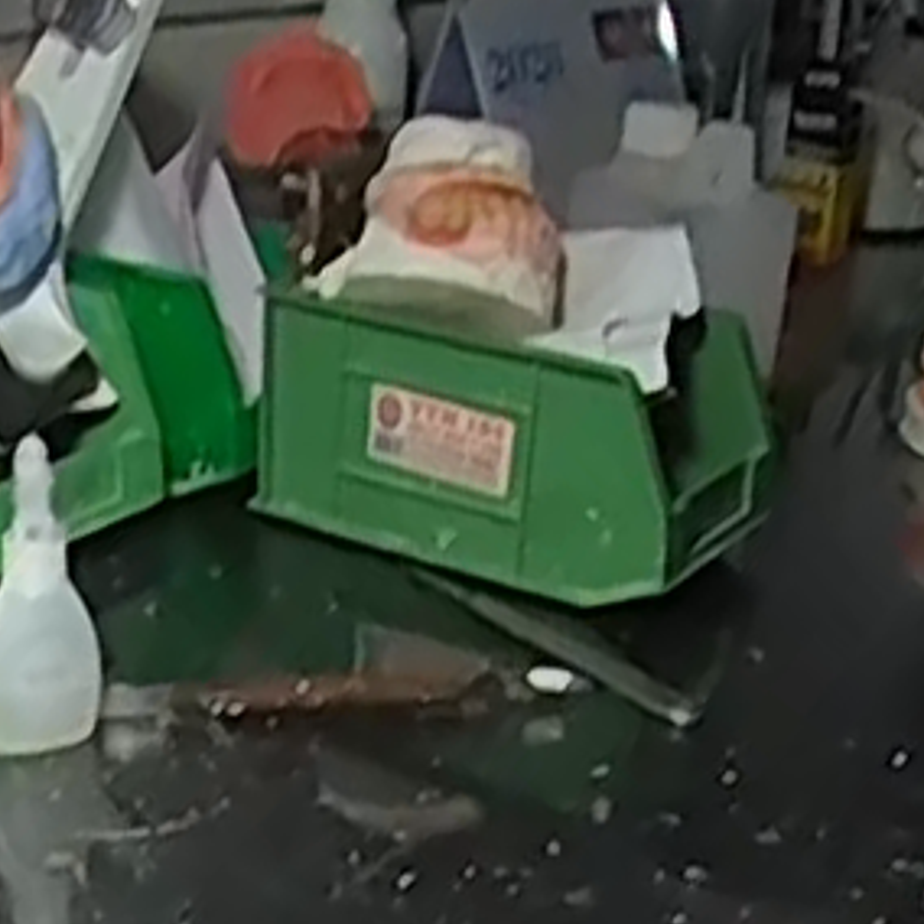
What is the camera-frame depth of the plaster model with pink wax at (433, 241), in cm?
66.6
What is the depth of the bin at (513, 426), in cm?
69.2
